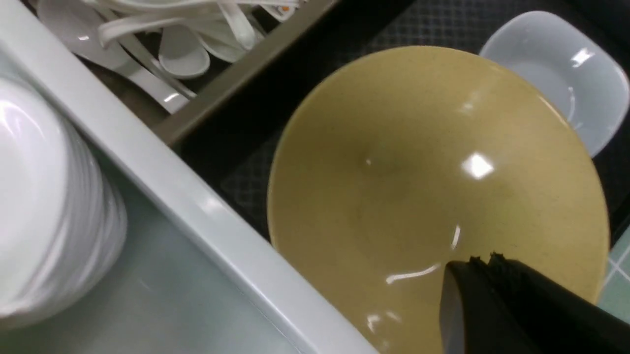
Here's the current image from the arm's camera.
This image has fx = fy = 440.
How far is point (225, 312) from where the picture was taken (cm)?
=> 33.7 centimetres
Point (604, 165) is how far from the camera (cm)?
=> 39.3 centimetres
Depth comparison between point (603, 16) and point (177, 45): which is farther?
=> point (603, 16)
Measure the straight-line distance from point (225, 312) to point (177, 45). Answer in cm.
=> 21.7 centimetres
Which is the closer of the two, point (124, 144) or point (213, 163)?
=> point (124, 144)
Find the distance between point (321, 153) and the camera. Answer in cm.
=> 31.3 centimetres
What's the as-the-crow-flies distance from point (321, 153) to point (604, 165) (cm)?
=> 26.2 centimetres
